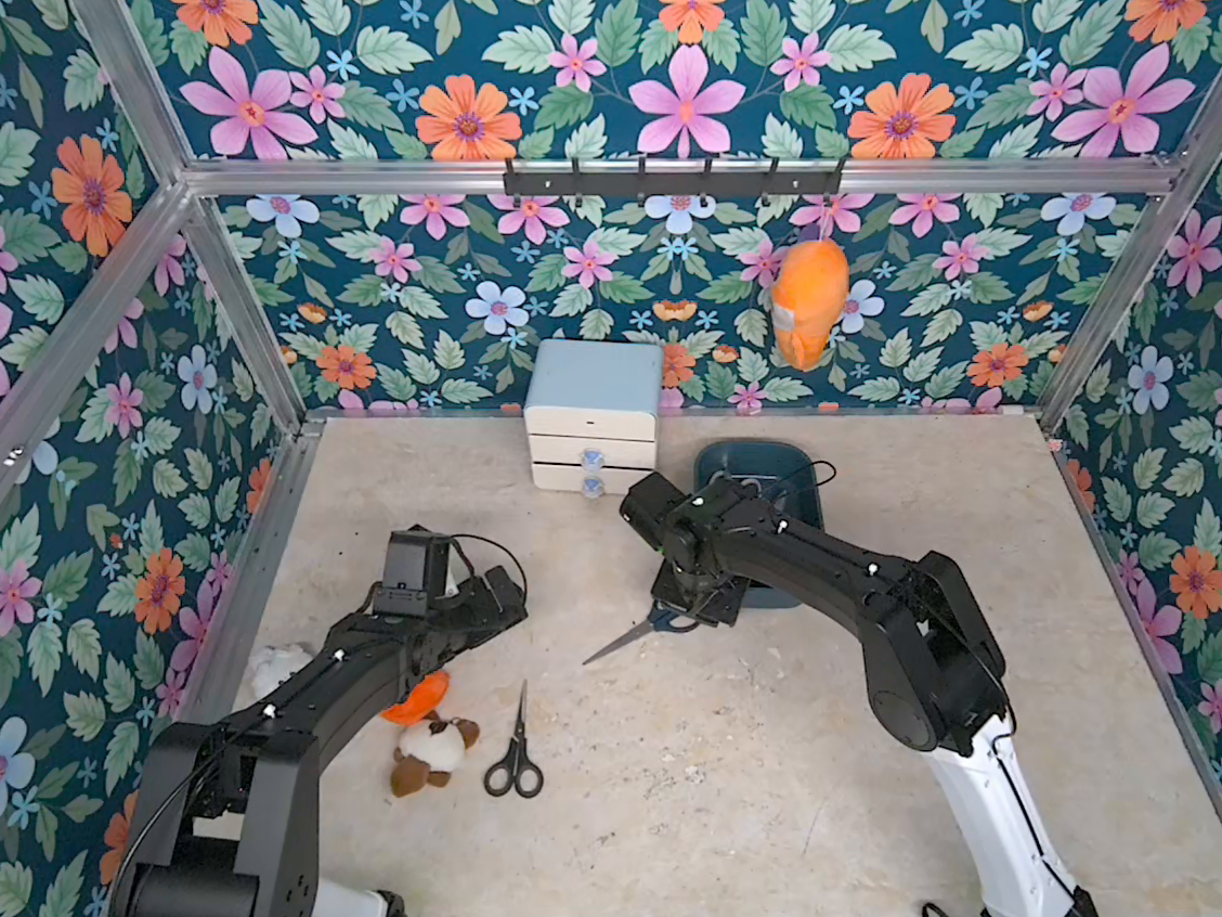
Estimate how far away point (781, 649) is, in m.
0.974
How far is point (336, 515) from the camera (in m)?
1.117
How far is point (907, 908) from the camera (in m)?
0.798
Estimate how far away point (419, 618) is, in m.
0.725
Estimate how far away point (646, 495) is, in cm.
82.5
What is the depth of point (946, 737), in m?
0.587
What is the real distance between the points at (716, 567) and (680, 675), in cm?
26.0
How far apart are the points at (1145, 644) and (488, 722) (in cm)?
84.5
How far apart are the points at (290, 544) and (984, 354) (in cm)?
103.6
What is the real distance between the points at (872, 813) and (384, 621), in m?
0.554
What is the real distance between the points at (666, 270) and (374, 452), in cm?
51.0
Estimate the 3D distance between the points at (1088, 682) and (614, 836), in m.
0.593
